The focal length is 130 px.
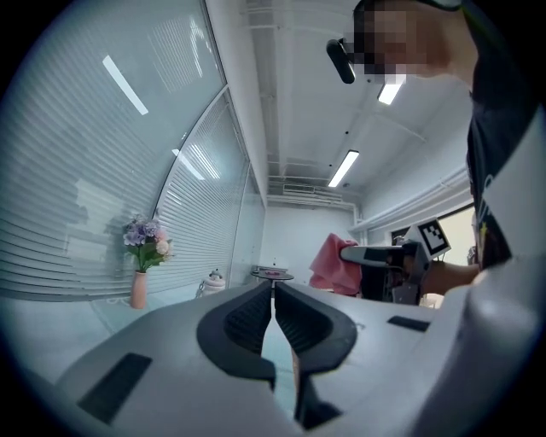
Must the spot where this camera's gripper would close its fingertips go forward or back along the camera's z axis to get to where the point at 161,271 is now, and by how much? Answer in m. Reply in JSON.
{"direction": "forward", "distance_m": 0.393}

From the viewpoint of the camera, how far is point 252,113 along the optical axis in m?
1.658

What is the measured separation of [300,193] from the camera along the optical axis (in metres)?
3.922

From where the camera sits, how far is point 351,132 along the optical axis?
2112 millimetres

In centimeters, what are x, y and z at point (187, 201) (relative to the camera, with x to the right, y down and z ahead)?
(-52.2, -10.1, 69.6)

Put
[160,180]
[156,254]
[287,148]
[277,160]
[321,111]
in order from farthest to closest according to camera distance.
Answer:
[277,160]
[287,148]
[321,111]
[160,180]
[156,254]

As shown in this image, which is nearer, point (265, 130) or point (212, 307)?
point (212, 307)

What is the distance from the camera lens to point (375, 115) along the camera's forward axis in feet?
4.864

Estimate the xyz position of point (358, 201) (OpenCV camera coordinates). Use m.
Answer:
(2.921, -0.597, 3.895)

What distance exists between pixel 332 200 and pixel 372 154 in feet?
5.755

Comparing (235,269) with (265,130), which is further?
(265,130)

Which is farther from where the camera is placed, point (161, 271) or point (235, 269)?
point (235, 269)

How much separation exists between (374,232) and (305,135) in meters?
3.435

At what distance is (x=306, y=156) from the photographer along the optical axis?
306.1cm

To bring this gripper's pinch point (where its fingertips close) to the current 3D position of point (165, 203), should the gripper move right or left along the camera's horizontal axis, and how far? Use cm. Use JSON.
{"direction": "left", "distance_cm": 54.0}

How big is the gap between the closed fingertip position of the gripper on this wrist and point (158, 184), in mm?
676

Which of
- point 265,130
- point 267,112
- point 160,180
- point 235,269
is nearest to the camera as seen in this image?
point 160,180

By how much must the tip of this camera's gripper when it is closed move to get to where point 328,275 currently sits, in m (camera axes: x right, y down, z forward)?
(0.090, 0.048, 0.098)

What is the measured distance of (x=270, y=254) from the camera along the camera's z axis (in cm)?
374.4

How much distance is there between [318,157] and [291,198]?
144.3 cm

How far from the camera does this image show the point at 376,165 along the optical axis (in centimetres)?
263.7

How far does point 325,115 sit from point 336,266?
281.1 cm

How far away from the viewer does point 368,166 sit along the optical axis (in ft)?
9.085

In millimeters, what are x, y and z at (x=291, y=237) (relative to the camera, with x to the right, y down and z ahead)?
(563, 593, 3900)

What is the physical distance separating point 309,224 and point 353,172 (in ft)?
6.604

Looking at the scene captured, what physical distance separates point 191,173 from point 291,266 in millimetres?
3550

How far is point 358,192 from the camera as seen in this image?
3.876 metres
